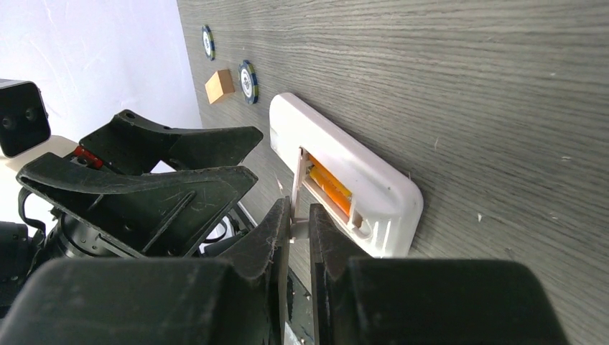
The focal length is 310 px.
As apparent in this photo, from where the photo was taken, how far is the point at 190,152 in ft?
0.871

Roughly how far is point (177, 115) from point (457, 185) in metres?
0.580

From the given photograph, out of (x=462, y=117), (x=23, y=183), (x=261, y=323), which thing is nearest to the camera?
(x=261, y=323)

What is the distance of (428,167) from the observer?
131mm

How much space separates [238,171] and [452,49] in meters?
0.130

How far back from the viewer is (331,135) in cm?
16.5

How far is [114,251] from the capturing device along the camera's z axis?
0.653 ft

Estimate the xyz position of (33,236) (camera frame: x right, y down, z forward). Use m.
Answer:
(-0.207, 0.047, 0.233)

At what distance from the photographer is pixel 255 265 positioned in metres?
0.074

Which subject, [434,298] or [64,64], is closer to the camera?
[434,298]

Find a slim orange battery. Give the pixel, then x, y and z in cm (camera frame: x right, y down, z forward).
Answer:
(329, 185), at (1.3, 0.7, 17.0)

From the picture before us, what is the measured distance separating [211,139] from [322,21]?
0.140m

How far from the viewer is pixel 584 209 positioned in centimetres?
8.6

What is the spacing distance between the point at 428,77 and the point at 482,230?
0.061 metres

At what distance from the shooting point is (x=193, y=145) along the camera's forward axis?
0.263m

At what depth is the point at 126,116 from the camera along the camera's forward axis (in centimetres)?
25.7

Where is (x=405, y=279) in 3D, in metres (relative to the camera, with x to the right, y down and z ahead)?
(0.011, 0.011, 0.033)

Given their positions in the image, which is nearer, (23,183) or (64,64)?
(23,183)
